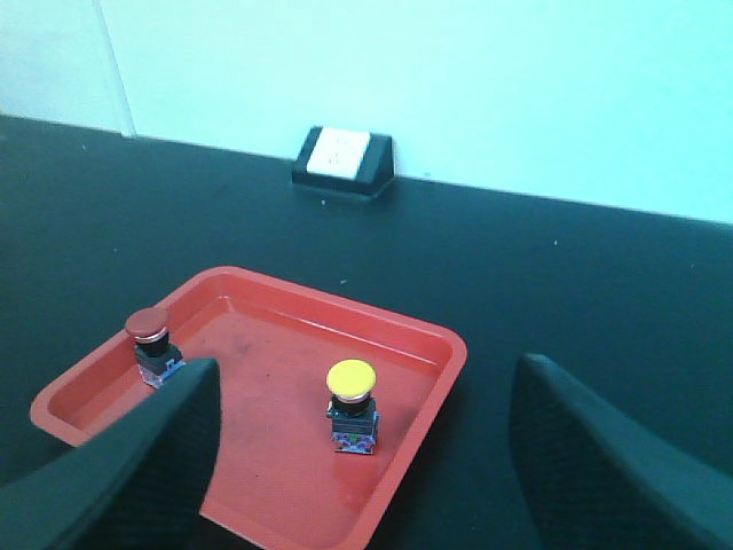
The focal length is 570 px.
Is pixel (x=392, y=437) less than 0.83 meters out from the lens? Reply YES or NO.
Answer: YES
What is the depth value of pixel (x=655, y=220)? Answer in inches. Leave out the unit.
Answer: 30.8
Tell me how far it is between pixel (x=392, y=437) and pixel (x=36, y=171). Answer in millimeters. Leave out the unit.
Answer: 880
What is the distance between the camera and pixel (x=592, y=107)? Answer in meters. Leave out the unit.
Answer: 0.764
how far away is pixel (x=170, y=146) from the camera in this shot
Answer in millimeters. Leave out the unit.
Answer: 1108
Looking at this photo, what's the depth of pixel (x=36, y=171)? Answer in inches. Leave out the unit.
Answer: 40.6
